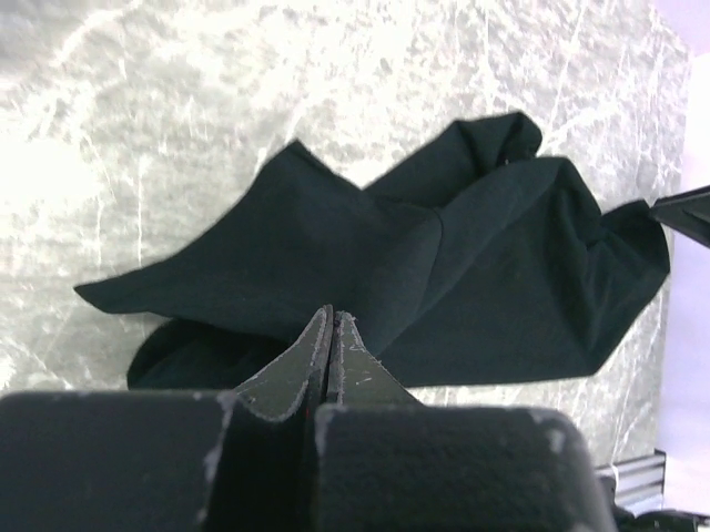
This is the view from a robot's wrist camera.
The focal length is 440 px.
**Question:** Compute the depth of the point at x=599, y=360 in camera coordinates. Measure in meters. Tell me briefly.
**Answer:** Looks like 0.535m.

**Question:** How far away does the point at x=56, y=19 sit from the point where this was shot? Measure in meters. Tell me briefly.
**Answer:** Roughly 0.247m from the viewpoint.

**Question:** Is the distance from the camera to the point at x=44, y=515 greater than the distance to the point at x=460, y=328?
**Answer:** Nope.

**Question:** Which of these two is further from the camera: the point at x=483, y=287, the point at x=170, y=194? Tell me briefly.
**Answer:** the point at x=483, y=287

